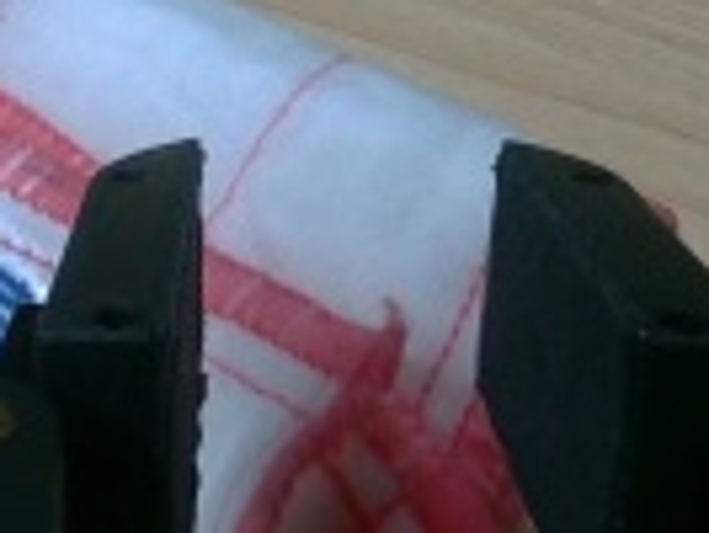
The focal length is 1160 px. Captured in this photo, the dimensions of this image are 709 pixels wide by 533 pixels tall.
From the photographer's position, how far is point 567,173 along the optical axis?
96 mm

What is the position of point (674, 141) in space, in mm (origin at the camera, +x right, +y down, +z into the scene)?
(47, -19, 177)

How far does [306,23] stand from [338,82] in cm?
4.8

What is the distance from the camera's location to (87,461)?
2.90 inches

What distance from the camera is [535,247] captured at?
0.300 ft

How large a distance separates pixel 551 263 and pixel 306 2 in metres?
0.121

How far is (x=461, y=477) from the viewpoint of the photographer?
5.33 inches

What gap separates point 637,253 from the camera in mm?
84

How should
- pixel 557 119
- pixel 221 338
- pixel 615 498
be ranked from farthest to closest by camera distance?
1. pixel 557 119
2. pixel 221 338
3. pixel 615 498

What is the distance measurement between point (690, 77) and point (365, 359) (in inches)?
3.20

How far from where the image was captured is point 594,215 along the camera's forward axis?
0.292 feet

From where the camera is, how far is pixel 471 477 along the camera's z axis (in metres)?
0.136

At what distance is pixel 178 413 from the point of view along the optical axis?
7.6cm

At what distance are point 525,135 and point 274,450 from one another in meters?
0.074

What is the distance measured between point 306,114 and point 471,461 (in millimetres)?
47

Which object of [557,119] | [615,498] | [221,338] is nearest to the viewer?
[615,498]

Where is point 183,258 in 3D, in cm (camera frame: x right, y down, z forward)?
(-1.2, -0.1, 8.3)

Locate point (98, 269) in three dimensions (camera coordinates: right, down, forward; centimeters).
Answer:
(-1.8, 0.0, 7.9)

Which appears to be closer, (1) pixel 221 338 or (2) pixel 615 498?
(2) pixel 615 498

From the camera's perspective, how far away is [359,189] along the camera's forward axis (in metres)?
0.141

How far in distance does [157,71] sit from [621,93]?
73mm

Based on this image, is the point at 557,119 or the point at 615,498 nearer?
the point at 615,498
